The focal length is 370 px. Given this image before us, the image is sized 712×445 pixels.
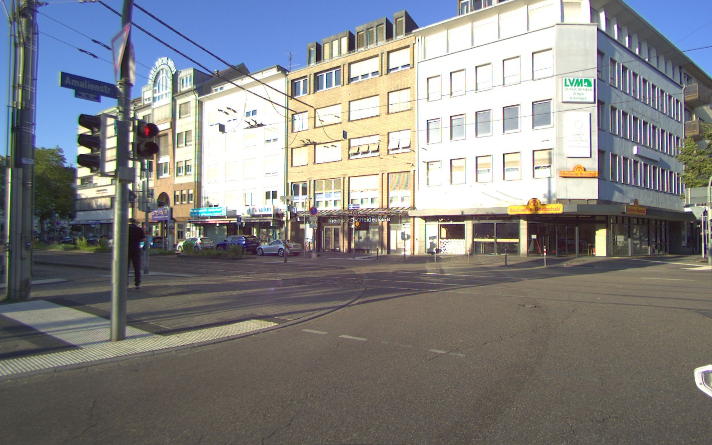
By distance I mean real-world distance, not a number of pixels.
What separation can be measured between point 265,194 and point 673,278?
103 ft

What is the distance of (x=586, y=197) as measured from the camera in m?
22.9

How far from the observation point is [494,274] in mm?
12394

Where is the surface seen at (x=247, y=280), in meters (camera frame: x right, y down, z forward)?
(-3.14, 1.51, 10.36)

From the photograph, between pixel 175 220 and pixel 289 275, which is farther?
pixel 175 220

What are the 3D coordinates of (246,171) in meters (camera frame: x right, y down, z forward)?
(-11.59, -5.36, 37.71)

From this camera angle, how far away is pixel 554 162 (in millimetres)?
22654

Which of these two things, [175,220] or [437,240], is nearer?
[437,240]

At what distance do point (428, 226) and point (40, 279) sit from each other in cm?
2209

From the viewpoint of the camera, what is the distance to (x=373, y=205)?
29201 millimetres

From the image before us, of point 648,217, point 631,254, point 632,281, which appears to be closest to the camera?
point 632,281

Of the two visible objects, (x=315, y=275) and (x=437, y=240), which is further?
(x=437, y=240)

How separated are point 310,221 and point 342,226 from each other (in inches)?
182

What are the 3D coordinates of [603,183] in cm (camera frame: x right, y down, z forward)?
(1595, -261, 2377)

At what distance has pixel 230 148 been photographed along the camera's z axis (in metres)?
39.0

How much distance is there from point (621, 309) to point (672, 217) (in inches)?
1339

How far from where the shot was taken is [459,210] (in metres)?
25.6

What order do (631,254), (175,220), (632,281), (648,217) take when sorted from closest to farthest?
(632,281)
(631,254)
(648,217)
(175,220)

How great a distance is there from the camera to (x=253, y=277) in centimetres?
1127

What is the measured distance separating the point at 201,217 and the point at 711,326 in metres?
40.6

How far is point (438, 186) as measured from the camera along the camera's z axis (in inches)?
1051

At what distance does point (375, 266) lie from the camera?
49.0 feet

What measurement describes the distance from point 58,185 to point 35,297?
75443 mm
